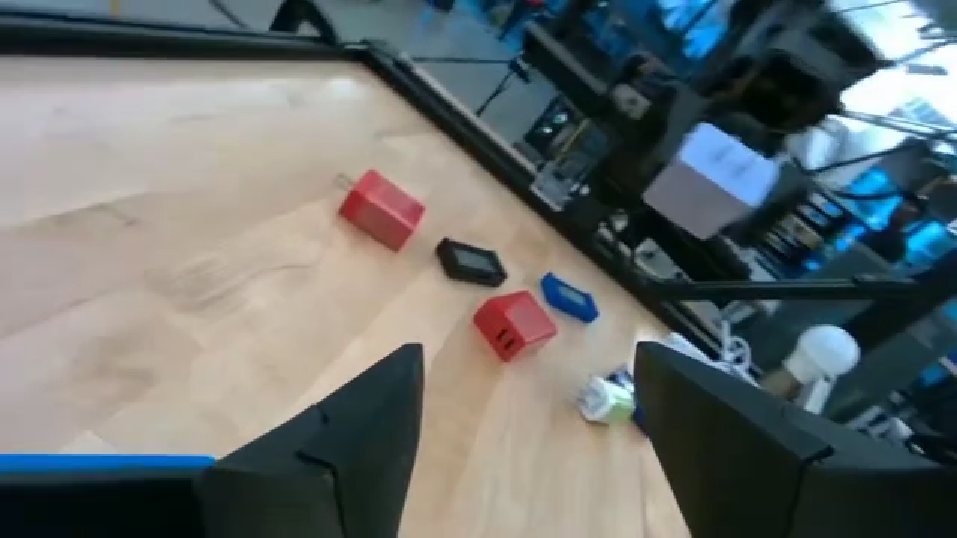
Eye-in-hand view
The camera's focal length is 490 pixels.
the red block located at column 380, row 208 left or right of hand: left
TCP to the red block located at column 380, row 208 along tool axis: 26.2 centimeters
